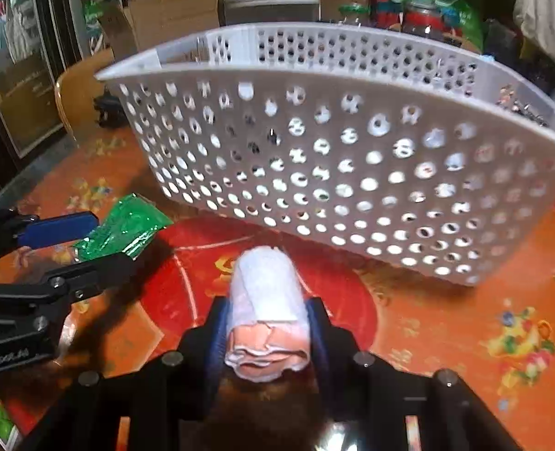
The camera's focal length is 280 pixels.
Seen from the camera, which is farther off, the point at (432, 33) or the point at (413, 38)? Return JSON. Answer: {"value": "point at (432, 33)"}
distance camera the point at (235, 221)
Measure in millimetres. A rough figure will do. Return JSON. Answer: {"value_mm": 219}
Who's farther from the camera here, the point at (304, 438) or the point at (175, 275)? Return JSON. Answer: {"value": "point at (175, 275)"}
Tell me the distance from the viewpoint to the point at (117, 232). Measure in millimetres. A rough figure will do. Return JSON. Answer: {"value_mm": 160}
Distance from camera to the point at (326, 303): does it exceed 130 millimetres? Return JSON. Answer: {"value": true}
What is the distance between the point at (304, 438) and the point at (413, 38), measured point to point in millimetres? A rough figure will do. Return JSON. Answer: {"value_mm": 331}
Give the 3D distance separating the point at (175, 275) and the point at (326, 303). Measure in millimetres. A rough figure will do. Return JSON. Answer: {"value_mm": 103}
